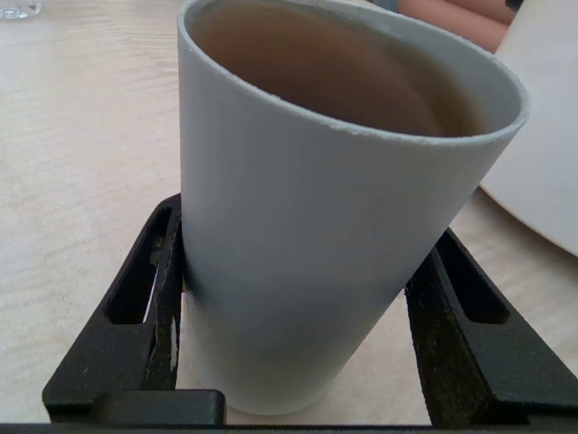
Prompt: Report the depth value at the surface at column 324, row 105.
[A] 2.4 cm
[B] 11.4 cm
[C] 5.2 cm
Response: B

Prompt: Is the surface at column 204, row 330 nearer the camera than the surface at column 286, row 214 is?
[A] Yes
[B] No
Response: B

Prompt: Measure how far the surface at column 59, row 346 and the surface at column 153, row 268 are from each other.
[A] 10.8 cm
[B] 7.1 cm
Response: B

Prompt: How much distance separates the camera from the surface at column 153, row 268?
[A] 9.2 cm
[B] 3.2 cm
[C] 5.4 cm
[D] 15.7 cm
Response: A

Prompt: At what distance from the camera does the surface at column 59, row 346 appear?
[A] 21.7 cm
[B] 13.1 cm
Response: B

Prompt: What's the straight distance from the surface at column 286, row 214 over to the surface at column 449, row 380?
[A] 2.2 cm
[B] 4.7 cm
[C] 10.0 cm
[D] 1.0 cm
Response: B

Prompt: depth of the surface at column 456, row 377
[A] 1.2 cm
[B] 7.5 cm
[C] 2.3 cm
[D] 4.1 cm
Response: B

